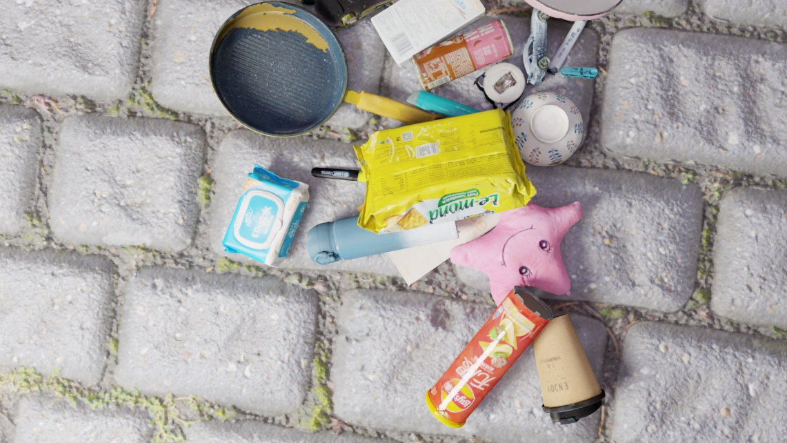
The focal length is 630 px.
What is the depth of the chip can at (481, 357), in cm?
90.2
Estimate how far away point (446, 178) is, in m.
0.862
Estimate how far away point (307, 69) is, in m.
0.902
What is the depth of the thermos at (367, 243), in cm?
92.9
